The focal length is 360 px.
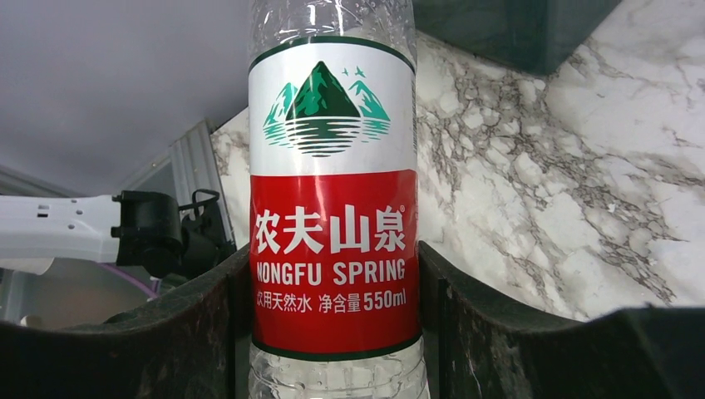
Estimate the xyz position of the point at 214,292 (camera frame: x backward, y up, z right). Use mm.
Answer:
(-92, -23, -36)

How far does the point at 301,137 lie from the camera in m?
0.100

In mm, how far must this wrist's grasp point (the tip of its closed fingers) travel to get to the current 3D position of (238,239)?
408

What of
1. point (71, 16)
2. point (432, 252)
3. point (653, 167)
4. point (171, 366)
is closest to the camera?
point (171, 366)

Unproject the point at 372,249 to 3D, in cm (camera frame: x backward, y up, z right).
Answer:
(-10.0, -1.3, 0.5)

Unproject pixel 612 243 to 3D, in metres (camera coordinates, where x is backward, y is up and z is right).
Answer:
(-0.319, -0.038, 0.230)

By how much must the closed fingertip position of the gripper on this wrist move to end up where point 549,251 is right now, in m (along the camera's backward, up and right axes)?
(-0.190, -0.029, 0.191)

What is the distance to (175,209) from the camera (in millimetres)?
445

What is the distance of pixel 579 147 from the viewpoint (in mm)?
364

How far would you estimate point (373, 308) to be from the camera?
0.320 feet

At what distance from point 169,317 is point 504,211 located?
356 millimetres

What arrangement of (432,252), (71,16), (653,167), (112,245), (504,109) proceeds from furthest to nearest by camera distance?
(71,16) → (504,109) → (112,245) → (653,167) → (432,252)

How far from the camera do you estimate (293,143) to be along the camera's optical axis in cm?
10.1

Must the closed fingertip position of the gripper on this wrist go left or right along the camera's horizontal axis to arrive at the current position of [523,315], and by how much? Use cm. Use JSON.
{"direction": "right", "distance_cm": 4.0}

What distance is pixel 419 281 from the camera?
0.126 m

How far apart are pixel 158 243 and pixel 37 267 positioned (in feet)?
1.659

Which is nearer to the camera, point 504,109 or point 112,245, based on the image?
point 112,245

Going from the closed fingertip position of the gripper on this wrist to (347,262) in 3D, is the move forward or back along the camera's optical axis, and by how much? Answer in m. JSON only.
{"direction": "back", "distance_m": 0.052}

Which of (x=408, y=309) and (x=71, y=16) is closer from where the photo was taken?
(x=408, y=309)

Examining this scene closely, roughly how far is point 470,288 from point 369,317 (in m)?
0.028

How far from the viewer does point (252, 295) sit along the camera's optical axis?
118 millimetres

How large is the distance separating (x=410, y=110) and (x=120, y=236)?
383 millimetres

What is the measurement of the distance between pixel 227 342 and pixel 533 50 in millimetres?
404

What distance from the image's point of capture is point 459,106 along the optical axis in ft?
1.465

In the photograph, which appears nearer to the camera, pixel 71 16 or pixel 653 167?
pixel 653 167

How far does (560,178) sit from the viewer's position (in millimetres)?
361

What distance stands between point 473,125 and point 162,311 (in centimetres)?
41.1
